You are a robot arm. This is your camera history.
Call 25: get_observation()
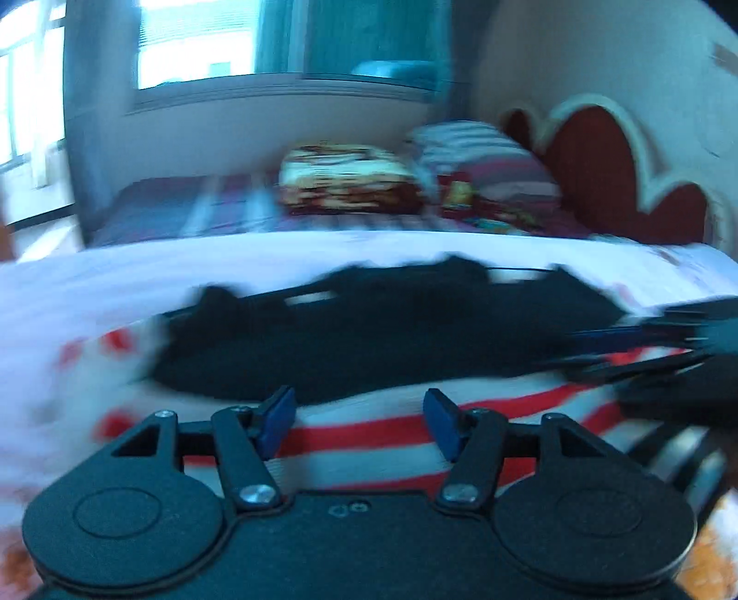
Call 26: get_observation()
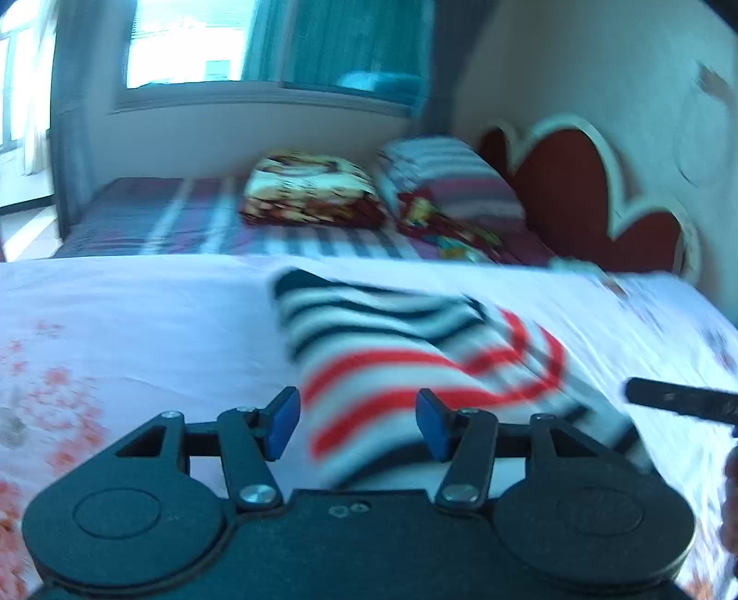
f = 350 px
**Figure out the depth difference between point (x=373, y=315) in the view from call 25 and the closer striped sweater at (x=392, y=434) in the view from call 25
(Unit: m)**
0.081

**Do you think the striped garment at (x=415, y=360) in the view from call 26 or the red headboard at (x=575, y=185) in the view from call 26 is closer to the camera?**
striped garment

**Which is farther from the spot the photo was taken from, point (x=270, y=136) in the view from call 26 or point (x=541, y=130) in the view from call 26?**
point (x=270, y=136) in the view from call 26

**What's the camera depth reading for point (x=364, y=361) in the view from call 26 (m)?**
0.215

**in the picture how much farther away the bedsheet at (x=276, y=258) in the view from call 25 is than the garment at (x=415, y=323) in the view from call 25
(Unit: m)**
0.062

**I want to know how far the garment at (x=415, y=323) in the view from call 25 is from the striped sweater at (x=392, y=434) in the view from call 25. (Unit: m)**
0.095

